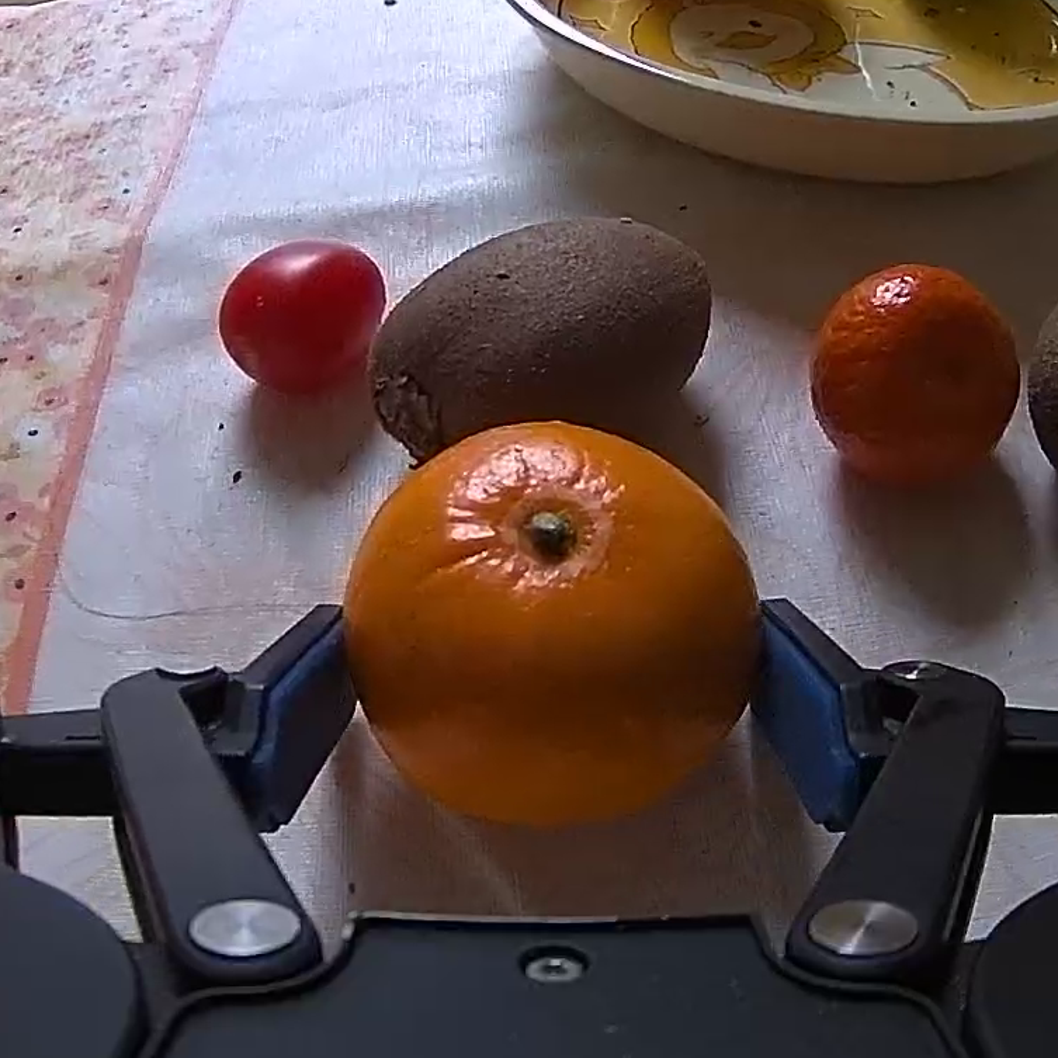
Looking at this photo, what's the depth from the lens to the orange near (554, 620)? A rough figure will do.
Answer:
5 inches
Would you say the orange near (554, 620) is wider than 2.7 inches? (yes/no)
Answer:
no
